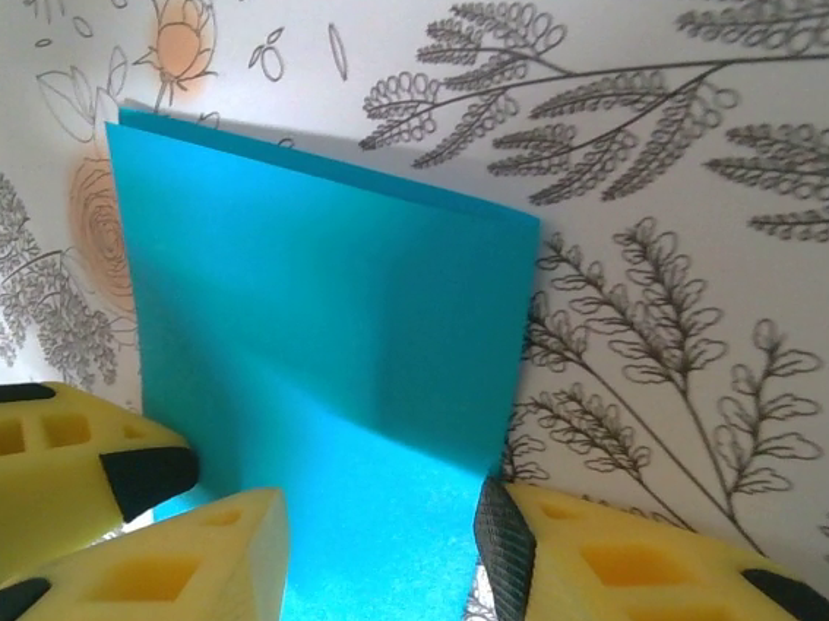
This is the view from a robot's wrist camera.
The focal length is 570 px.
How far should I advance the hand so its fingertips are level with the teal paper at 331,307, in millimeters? 21mm.
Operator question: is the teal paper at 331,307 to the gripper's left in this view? Yes.
